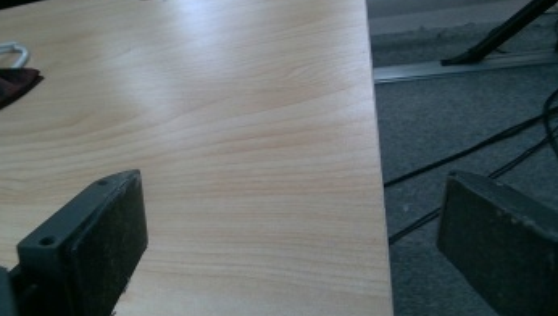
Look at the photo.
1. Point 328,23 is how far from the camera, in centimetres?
27.2
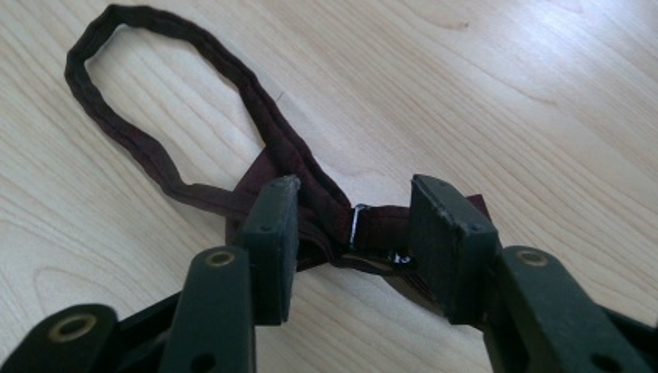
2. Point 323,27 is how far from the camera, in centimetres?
17.5
